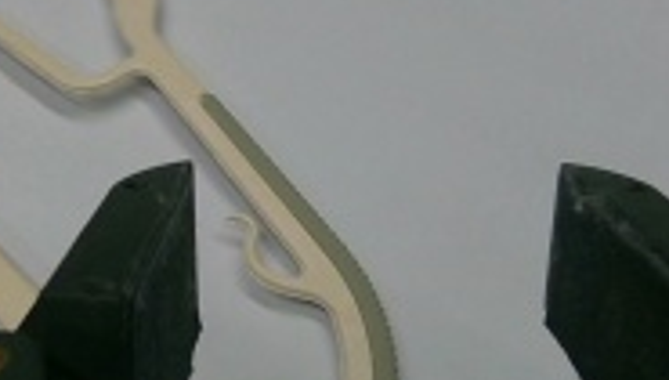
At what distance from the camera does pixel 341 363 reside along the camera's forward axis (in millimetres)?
181

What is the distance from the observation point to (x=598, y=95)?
0.255m

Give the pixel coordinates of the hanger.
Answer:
[121, 12]

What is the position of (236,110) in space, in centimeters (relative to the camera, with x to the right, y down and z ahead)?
(-3.0, -2.4, 23.7)

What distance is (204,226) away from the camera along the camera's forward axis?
0.205 metres

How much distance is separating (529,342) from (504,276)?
0.019 m

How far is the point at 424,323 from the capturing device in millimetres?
190

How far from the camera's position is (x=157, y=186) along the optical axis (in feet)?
0.308

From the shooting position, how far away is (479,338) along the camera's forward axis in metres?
0.188

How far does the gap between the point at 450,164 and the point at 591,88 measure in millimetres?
64

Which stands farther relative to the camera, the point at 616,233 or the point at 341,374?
the point at 341,374

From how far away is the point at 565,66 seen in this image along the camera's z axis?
0.265 m

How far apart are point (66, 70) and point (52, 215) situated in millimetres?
59

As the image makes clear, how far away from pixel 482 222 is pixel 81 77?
0.128 m

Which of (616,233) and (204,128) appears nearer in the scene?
(616,233)

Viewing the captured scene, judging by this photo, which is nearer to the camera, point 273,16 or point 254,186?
point 254,186

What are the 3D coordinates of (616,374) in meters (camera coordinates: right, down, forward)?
(0.031, 0.020, 0.087)

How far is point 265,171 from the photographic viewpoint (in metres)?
0.219
